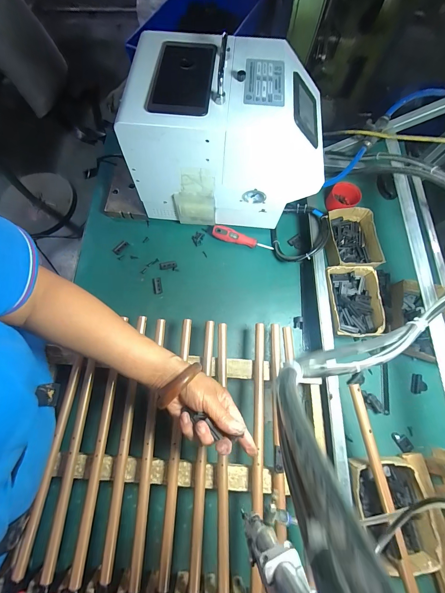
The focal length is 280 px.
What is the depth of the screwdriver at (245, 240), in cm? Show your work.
Opposite edges: (211, 230), (273, 248)
True span across the line of sight ≈ 14.7 cm
Span in pixels = √((273 − 211)² + (248 − 230)²) = 65 px
Distance = focal length × true span ÷ span in pixels = 280 × 14.7 ÷ 65 = 63.3 cm
